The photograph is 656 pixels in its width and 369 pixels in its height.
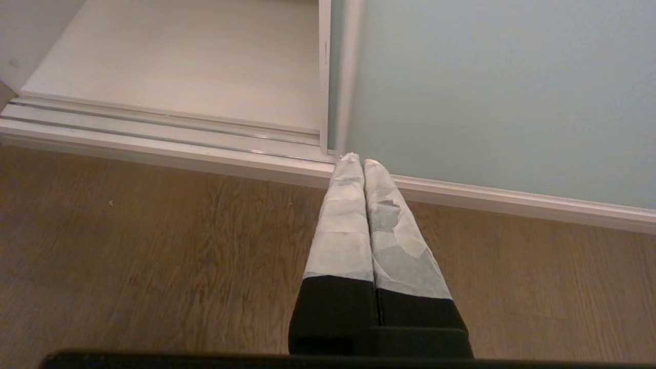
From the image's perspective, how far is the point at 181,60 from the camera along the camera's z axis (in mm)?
805

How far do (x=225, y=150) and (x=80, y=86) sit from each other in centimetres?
38.9

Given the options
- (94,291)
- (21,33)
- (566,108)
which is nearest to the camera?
(566,108)

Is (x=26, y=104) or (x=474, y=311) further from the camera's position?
(x=26, y=104)

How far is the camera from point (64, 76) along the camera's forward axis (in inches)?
30.40

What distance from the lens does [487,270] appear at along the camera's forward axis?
69.4 centimetres

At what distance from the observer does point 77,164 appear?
0.760 metres

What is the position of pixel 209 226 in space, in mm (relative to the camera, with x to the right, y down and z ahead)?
(-258, 88, 710)

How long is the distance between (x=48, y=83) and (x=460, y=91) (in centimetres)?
89.8

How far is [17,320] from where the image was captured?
0.616m

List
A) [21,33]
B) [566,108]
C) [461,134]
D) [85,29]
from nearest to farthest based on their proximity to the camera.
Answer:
[566,108] → [461,134] → [21,33] → [85,29]

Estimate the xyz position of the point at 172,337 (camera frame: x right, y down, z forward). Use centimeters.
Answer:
(-29.5, 28.7, 61.4)

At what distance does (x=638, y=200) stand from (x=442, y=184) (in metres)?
0.398

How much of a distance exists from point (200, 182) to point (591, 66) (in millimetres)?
724

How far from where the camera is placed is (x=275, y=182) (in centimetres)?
76.0

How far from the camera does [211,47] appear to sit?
827 mm

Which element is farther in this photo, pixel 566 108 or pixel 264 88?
pixel 264 88

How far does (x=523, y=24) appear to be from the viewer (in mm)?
365

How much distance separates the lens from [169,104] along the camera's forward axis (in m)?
0.749

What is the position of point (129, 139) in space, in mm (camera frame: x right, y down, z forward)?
(-439, -101, 721)

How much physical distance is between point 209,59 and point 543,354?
3.120 feet

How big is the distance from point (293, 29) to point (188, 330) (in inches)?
29.31

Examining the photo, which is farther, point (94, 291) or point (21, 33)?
point (21, 33)
